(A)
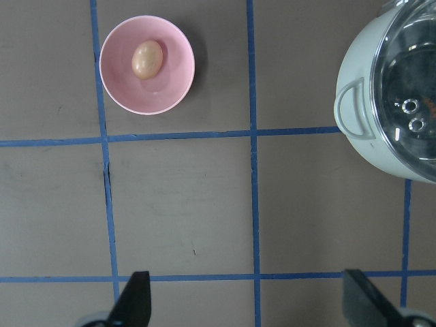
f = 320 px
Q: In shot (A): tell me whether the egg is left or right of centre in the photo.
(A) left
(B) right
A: A
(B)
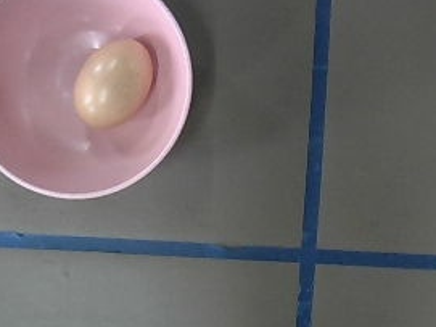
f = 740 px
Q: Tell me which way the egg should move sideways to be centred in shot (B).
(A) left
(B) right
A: B
